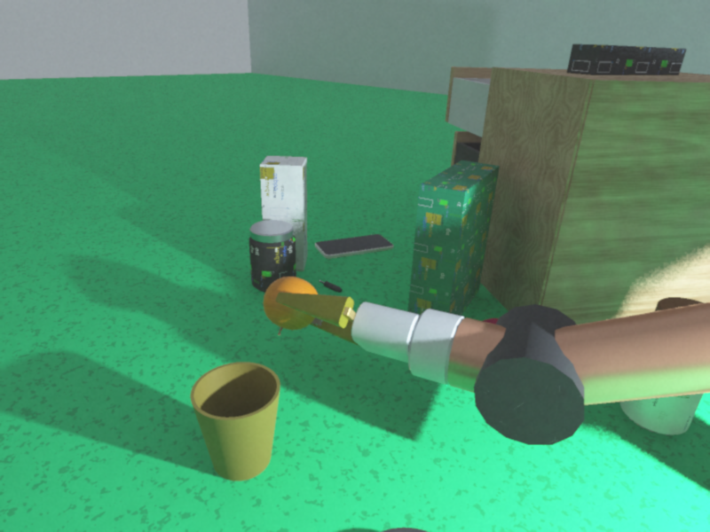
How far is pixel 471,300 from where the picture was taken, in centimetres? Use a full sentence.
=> Relative to the camera, pixel 471,300 sits at a depth of 76 centimeters.
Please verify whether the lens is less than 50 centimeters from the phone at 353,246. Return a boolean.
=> false
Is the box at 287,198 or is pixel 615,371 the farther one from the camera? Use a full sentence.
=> Of the two, the box at 287,198 and pixel 615,371, the farther is the box at 287,198.
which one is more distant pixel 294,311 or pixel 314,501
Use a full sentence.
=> When pixel 294,311 and pixel 314,501 are compared by camera distance, the farther is pixel 294,311.
